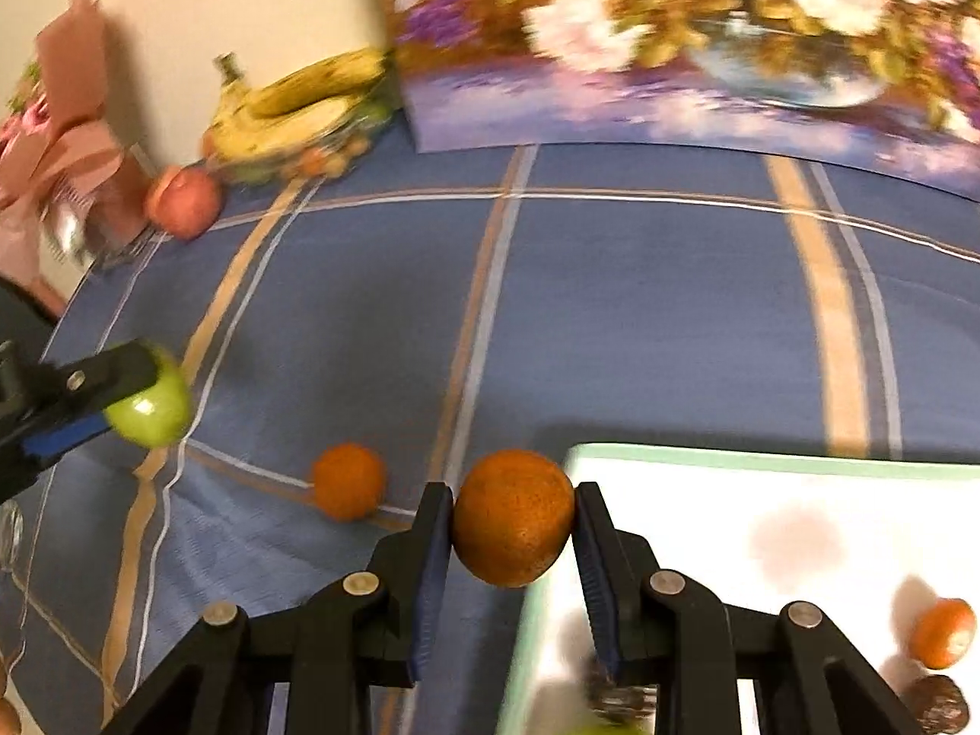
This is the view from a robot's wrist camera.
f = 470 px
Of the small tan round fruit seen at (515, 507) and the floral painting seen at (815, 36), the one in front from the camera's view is the small tan round fruit.
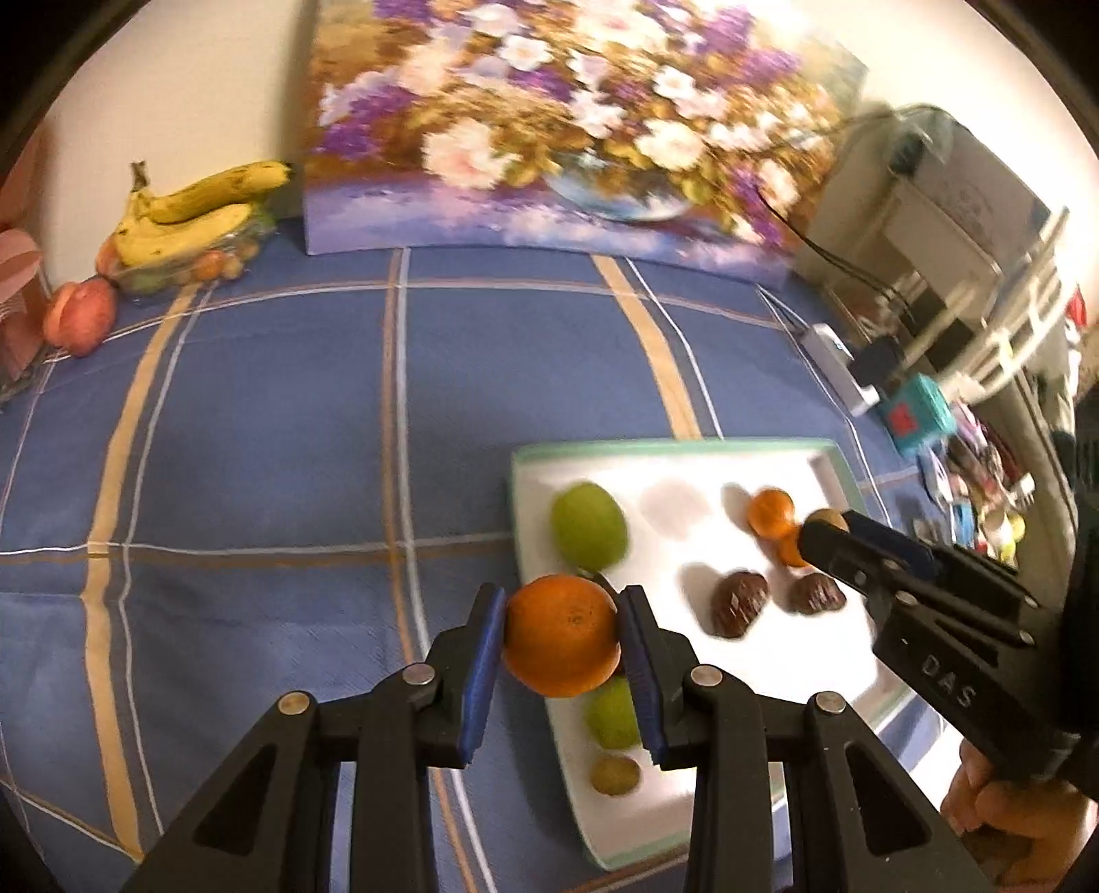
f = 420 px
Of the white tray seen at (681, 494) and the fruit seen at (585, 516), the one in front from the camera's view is the fruit.
